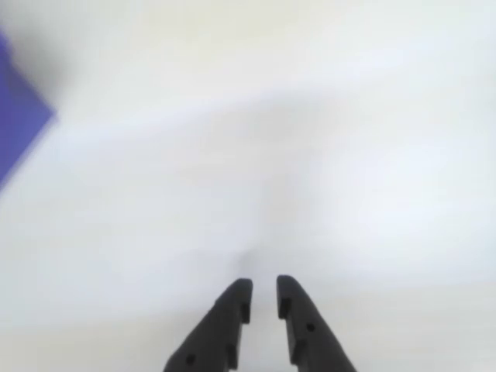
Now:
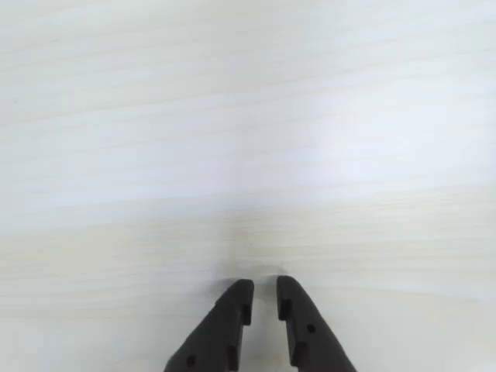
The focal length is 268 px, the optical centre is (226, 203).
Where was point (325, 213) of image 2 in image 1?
[340, 307]
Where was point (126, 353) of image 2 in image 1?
out of view
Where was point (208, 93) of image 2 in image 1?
[232, 206]
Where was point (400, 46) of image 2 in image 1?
[383, 165]
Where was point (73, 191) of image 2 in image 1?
[121, 288]
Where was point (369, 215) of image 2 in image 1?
[381, 309]
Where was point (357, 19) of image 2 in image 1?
[345, 148]
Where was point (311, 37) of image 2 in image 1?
[309, 163]
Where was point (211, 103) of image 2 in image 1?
[234, 213]
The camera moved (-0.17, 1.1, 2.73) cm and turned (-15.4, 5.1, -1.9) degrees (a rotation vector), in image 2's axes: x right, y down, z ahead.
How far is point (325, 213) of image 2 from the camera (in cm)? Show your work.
In image 1: (340, 307)
Lens distortion: small
With the camera's turn undone = (340, 307) rotated by (15.4, -5.1, 1.9) degrees = (305, 231)
Shift in x = 305 − 325 = -20 px
Pixels from centre = 305 − 226 = 79 px
Depth = (focal length × move right − pixels from centre × move ahead) / shift = (268 × (-0.17) − 79 × 2.73) / (-20) = (-45.56 − 215.67) / (-20) = -261.23 / (-20) = 13.1 cm
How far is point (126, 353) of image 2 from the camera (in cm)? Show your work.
In image 1: out of view, so can't triangulate
Depth ≈ 13.2 cm
